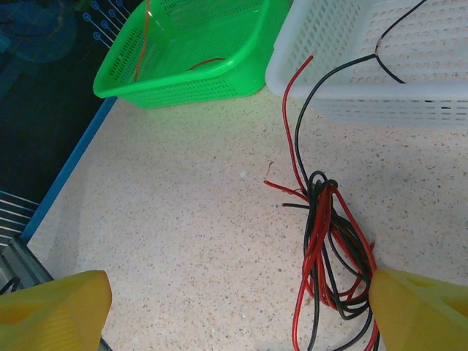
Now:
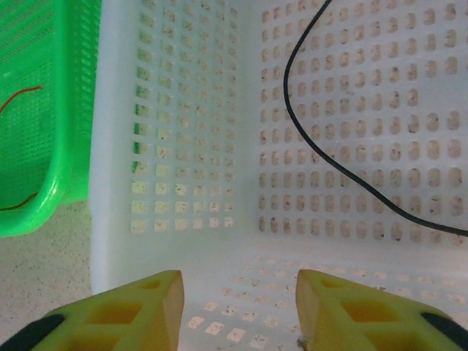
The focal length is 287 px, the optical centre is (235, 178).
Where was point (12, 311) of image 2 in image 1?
[134, 168]
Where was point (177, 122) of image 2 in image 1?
[319, 36]
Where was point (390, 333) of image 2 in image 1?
on the gripper
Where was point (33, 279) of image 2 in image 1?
[159, 149]
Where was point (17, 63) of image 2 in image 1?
[198, 29]
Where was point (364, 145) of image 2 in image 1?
[416, 74]
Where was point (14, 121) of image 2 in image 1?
[182, 60]
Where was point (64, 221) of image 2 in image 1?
[198, 115]
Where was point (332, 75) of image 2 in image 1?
[406, 42]
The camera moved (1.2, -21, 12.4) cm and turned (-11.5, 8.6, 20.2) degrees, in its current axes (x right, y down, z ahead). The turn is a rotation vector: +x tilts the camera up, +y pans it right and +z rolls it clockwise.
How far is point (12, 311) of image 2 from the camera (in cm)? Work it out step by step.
Match in image 1: (134, 168)
Lens distortion: small
With the camera's turn undone = (134, 168) rotated by (11.5, -8.6, -20.2) degrees = (74, 155)
Shift in y = 155 - 311 = -156 px
Pixels from centre = 155 - 178 = -23 px
Depth = (focal length · move down - pixels from centre · move ahead) / shift = (287 · (-21) - (-23) · 12.4) / (-156) = (-6027 - (-285.2)) / (-156) = -5741.8 / (-156) = 36.8 cm
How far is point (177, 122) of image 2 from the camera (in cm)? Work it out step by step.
Match in image 1: (319, 36)
Lens distortion: small
With the camera's turn undone = (319, 36) rotated by (11.5, -8.6, -20.2) degrees = (212, -56)
Shift in y = -56 - 122 = -178 px
Pixels from centre = -56 - 178 = -234 px
Depth = (focal length · move down - pixels from centre · move ahead) / shift = (287 · (-21) - (-234) · 12.4) / (-178) = (-6027 - (-2901.6)) / (-178) = -3125.4 / (-178) = 17.6 cm
